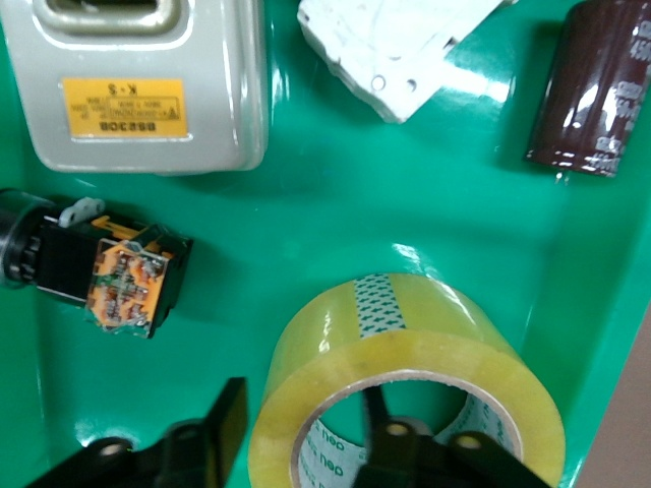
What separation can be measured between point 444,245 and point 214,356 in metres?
0.112

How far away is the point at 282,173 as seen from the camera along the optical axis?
153 millimetres

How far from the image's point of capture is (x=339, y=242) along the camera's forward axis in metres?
0.162

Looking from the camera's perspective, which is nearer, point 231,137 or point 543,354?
point 231,137

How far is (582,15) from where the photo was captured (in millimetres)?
122

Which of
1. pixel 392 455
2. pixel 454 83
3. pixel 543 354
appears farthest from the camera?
pixel 543 354

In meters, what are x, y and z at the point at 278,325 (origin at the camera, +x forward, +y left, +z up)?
(0.173, 0.022, -0.034)

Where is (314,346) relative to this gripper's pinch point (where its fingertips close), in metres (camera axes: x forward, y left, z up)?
(-0.032, -0.006, 0.030)

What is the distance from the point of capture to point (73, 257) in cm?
13.3

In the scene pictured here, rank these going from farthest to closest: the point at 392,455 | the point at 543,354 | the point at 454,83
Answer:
the point at 543,354 > the point at 454,83 > the point at 392,455

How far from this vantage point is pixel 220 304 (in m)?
0.170

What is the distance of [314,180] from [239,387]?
3.36 inches

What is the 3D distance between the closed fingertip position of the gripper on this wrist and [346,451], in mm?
45

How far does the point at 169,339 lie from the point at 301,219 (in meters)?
0.081

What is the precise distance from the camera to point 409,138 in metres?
0.150

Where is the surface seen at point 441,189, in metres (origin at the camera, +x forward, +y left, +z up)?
(0.156, -0.045, 0.023)

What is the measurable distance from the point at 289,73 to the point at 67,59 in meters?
0.070

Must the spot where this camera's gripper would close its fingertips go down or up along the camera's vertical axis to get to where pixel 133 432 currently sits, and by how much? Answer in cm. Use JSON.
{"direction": "down", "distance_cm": 2.8}

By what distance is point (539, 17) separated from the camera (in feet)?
0.450

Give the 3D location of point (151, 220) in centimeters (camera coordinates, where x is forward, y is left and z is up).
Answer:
(15.7, 7.1, 1.1)

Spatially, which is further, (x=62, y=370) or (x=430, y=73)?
(x=62, y=370)

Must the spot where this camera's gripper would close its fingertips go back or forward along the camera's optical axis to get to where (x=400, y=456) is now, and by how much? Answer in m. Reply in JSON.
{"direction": "back", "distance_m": 0.063}

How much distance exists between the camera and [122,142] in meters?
0.102

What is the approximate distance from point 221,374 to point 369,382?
0.085 metres

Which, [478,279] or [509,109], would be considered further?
[478,279]

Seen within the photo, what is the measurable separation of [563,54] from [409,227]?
0.077 metres

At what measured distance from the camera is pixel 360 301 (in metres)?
0.147
